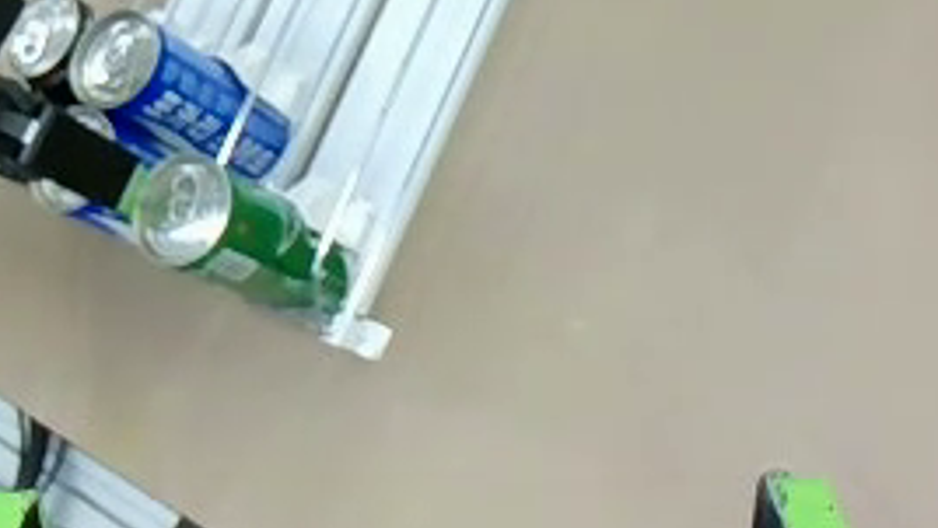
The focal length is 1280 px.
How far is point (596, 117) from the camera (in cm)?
64.6
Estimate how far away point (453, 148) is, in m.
0.670
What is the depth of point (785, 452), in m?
0.555
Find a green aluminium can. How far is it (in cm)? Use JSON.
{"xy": [208, 222], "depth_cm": 54.7}
